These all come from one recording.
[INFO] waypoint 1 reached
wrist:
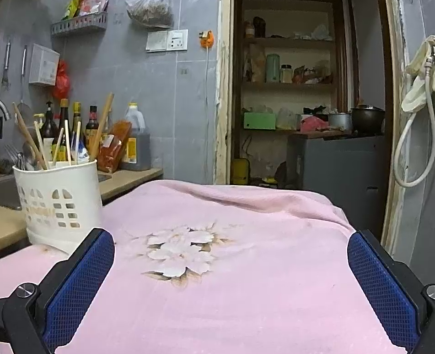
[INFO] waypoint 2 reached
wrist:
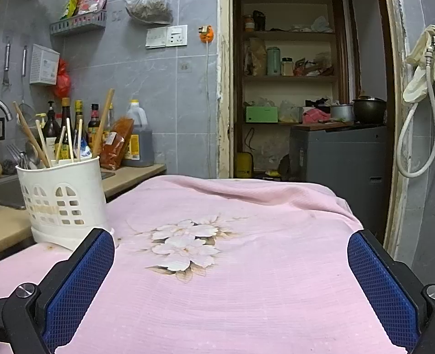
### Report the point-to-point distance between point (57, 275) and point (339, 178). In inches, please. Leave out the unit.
56.3

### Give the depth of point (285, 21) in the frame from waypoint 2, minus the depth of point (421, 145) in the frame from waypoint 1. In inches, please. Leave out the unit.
47.6

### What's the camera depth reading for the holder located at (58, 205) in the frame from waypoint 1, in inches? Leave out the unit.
13.4

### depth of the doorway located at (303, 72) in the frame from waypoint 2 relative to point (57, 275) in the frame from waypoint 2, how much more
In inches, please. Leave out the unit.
80.5

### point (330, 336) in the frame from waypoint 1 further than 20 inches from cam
no

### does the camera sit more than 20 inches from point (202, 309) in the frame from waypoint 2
no

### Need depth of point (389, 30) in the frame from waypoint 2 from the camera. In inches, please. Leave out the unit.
34.7

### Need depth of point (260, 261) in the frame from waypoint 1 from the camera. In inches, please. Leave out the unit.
14.4

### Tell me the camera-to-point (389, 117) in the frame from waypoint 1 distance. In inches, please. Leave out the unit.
39.3

